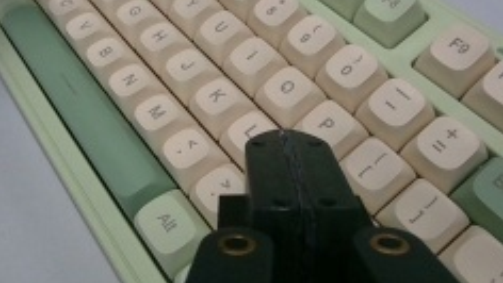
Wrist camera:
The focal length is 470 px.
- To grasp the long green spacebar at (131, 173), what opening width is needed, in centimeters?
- I'd estimate 1.8 centimeters.
